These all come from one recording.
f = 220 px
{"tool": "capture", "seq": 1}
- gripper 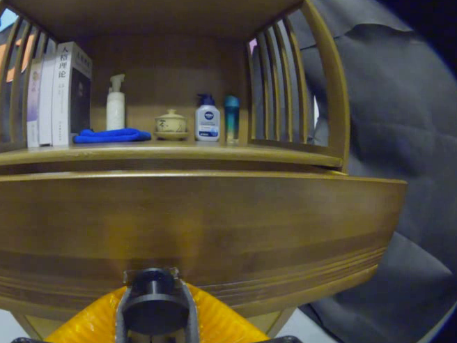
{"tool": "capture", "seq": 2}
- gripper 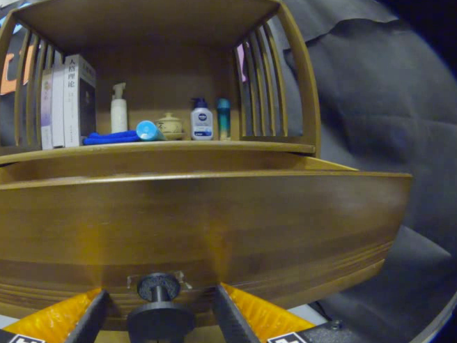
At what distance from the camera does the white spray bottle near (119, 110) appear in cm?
51.7 centimeters
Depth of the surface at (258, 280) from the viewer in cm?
14.9 centimeters
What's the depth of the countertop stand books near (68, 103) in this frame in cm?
37.0 centimeters
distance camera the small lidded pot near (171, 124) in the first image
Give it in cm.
51.4 centimeters
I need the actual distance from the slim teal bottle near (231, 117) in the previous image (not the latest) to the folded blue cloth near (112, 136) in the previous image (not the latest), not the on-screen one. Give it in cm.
33.3 centimeters
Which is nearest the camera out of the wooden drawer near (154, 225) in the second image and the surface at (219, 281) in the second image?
the wooden drawer near (154, 225) in the second image
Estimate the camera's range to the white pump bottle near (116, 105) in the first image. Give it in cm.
48.5 centimeters
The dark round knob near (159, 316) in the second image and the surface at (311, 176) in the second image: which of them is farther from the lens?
the surface at (311, 176) in the second image
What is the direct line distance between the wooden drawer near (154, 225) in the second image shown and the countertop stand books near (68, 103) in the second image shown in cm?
43.8 centimeters
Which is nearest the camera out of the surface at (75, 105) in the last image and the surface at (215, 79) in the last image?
the surface at (75, 105) in the last image
